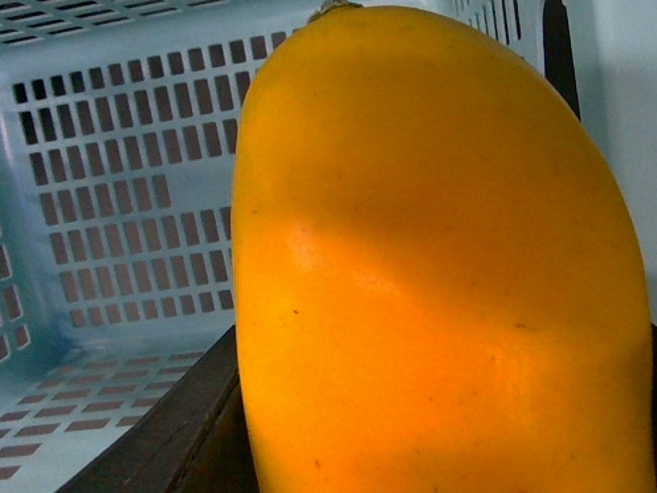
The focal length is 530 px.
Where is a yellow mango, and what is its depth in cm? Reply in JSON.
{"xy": [443, 318], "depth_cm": 6.2}
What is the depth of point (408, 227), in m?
0.063
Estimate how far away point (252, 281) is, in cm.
6.7
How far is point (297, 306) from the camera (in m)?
0.064
